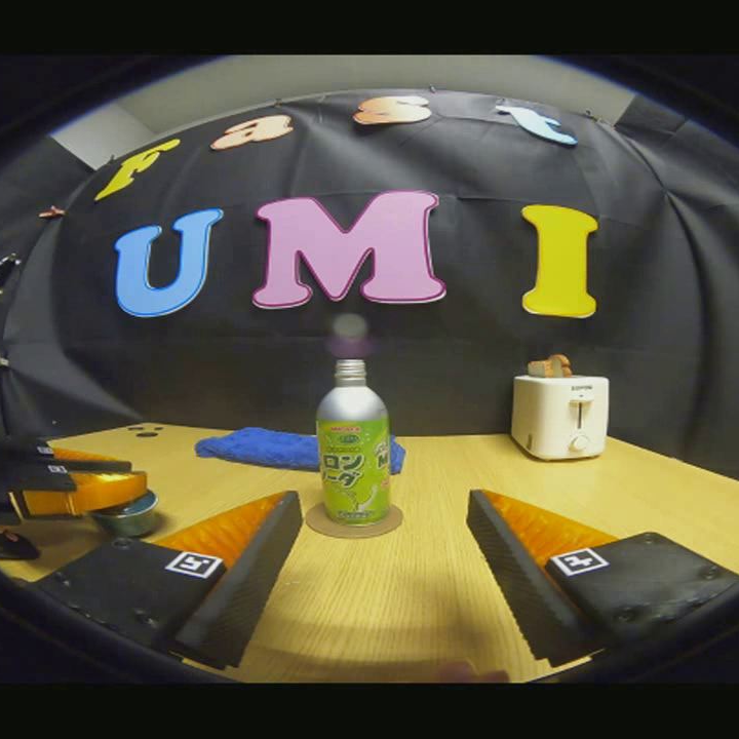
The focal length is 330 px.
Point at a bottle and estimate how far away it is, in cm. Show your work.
Location: (351, 412)
Edge pixels: (318, 442), (389, 442)
Apparent size = 389 - 318 = 71 px
Physical size ≈ 6.2 cm
Distance from the camera = focal length * physical size / apparent size = 330 * 6.2 / 71 = 28.8 cm
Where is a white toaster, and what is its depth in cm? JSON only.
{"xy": [560, 403], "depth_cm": 41.9}
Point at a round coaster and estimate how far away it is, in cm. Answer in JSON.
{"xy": [319, 521], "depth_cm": 29.3}
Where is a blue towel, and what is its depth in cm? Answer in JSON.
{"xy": [264, 448], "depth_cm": 52.0}
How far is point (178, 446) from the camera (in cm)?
52.9
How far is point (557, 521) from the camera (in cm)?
10.2
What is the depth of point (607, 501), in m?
0.282
